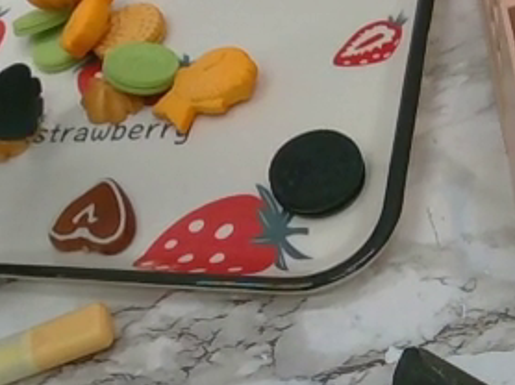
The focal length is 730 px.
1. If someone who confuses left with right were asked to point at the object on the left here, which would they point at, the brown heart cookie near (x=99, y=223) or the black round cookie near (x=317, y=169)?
The black round cookie.
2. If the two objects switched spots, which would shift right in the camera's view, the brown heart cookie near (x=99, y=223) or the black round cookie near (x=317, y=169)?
The brown heart cookie.
